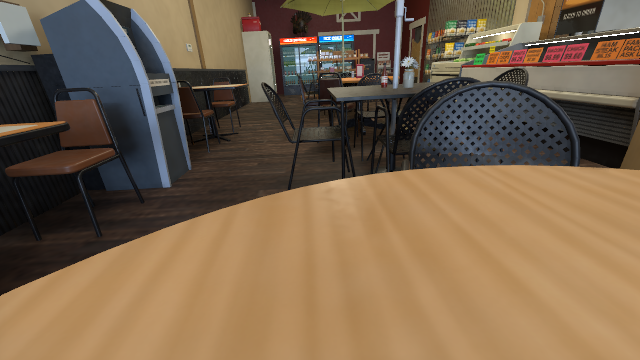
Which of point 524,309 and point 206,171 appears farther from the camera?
point 206,171

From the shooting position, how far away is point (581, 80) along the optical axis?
2.327 meters

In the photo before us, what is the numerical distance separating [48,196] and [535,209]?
2.920 m

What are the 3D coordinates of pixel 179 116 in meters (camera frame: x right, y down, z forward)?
(-1.347, -0.609, 2.548)

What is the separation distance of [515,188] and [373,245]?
20.4 centimetres

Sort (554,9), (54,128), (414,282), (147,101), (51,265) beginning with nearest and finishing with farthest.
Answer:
(414,282) < (54,128) < (51,265) < (147,101) < (554,9)

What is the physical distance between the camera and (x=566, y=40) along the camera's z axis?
11.019ft

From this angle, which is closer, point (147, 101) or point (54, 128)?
point (54, 128)

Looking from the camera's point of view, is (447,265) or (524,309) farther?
(447,265)

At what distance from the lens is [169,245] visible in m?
0.236

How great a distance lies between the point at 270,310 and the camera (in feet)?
0.544

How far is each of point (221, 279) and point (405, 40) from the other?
12.249 metres

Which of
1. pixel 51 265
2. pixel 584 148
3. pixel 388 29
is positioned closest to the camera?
pixel 51 265

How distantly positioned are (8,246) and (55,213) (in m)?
0.419

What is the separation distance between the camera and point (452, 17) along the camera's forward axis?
7.010m

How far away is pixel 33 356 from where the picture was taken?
0.478ft

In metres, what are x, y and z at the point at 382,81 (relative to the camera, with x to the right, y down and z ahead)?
(0.491, -0.775, 2.091)

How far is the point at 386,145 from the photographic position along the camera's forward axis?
1.523 meters

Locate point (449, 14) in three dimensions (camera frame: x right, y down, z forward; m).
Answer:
(3.489, -4.459, 7.163)

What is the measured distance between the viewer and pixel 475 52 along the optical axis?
18.263 ft

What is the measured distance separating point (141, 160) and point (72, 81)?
720mm

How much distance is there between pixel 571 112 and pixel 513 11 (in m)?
3.714

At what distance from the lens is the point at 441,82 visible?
1.181 m
